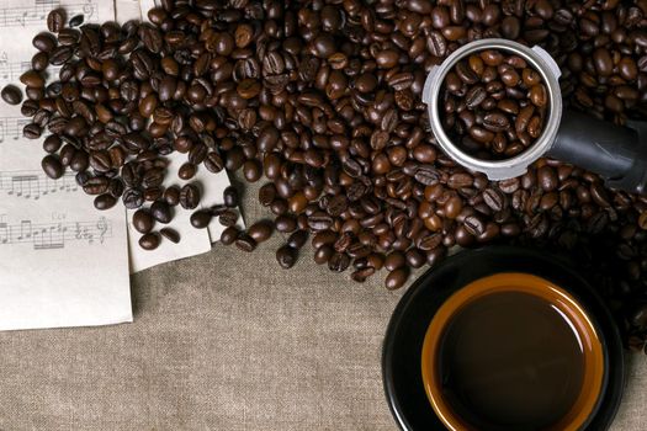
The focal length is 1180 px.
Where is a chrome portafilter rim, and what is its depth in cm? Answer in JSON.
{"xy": [536, 147], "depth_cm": 58.3}
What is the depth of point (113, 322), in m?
0.668
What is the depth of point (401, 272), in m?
0.645
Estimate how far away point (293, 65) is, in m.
0.637
